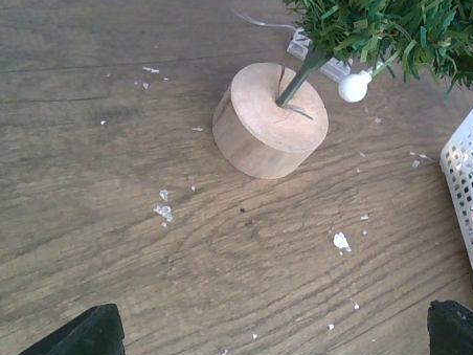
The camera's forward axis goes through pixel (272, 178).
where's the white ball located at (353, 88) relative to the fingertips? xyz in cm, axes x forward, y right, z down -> (12.4, 4.3, -8.3)
